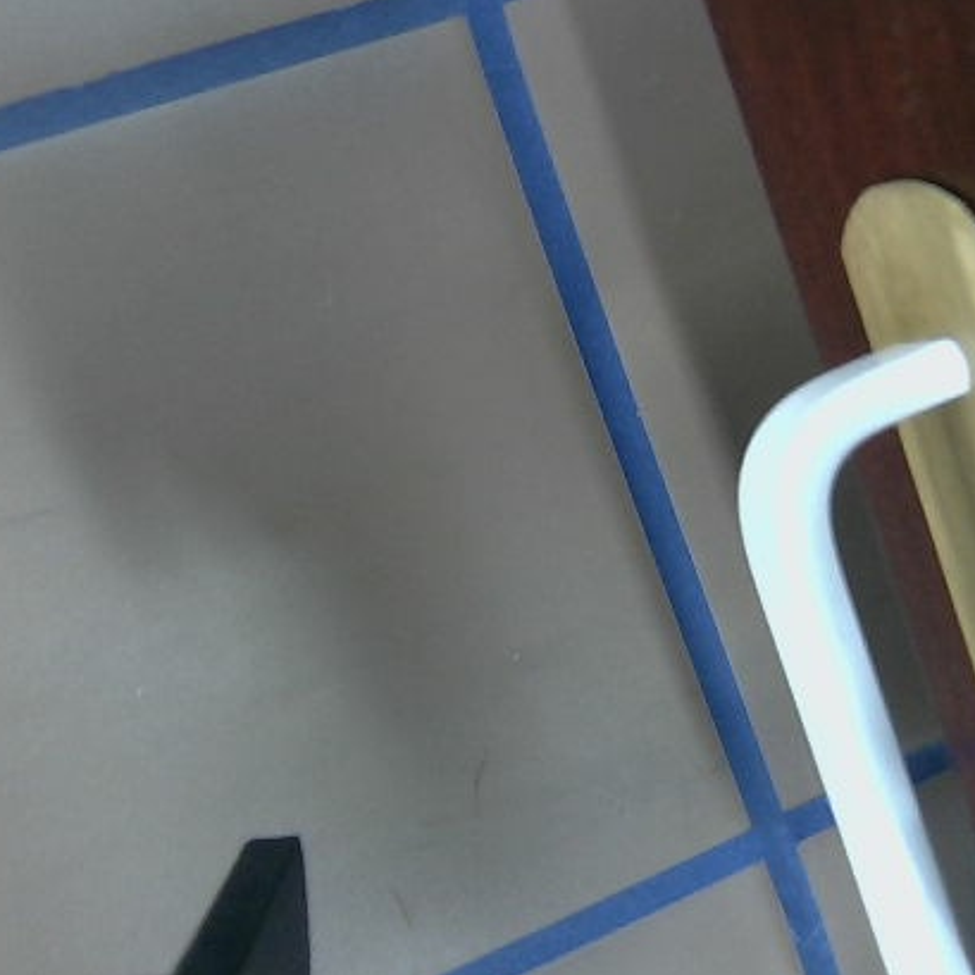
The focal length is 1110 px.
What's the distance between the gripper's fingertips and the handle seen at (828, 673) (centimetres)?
4.5 cm
